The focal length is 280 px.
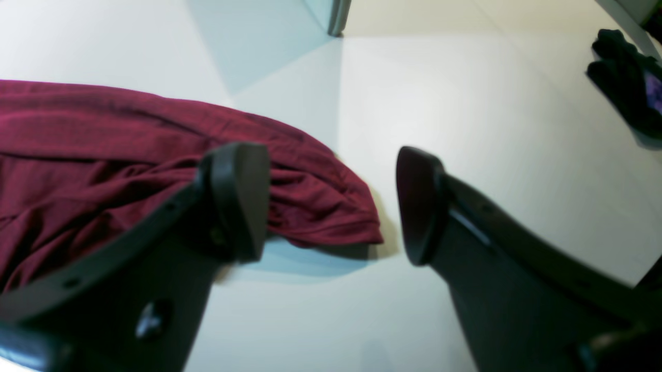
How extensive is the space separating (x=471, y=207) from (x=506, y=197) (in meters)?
0.31

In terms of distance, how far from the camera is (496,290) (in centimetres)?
6.4

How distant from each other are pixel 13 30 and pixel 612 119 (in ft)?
2.70

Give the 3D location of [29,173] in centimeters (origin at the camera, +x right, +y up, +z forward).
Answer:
(-24.9, 1.0, 23.0)

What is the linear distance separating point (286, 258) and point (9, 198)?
22.4 cm

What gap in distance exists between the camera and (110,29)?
0.33 m

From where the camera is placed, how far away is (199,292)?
3.13 inches

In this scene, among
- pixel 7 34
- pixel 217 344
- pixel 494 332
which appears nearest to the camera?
pixel 494 332

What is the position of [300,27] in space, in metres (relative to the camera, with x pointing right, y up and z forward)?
(-0.045, 0.227, 0.404)

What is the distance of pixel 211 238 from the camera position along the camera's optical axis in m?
0.08

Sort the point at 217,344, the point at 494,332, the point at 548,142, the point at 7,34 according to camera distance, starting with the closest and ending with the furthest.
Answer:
the point at 494,332
the point at 217,344
the point at 7,34
the point at 548,142

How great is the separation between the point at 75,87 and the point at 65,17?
0.406 feet

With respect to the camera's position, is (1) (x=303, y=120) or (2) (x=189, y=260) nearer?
(2) (x=189, y=260)

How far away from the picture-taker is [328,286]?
24.4 cm

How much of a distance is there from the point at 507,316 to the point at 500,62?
530mm

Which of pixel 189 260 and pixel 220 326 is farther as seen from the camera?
pixel 220 326

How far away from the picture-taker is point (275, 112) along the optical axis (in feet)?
1.04

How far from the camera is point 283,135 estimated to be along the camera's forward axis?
0.960 feet

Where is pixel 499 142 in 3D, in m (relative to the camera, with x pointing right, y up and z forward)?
(0.221, 0.058, 0.373)

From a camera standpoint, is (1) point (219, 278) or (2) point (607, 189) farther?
(2) point (607, 189)

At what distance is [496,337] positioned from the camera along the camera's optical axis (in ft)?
0.21

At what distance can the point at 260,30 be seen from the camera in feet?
1.25

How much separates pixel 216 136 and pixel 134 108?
83mm
